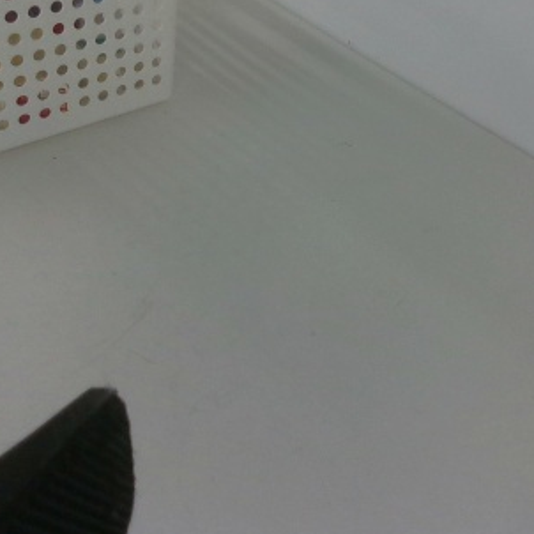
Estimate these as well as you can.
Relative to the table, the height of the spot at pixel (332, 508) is 0.0 centimetres.
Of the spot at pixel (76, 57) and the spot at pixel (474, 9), the spot at pixel (76, 57) is lower.
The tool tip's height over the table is 25.4 centimetres.
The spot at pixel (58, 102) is 3.4 centimetres above the table.
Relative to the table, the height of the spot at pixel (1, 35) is 9.8 centimetres.
